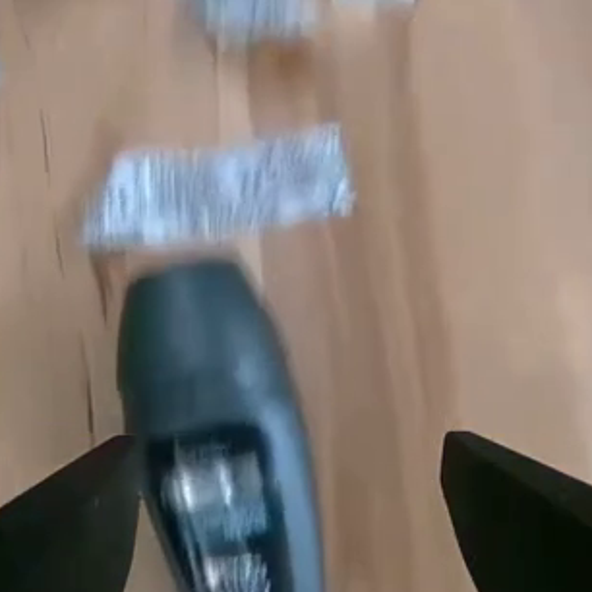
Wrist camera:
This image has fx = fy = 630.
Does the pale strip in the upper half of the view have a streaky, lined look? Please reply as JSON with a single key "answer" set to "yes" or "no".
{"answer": "yes"}
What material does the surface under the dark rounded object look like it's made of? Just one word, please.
Wood
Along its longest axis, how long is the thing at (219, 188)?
about 3.3 inches
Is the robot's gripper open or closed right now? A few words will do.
Open, with its fingers apart
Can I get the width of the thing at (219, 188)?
about 1.2 inches
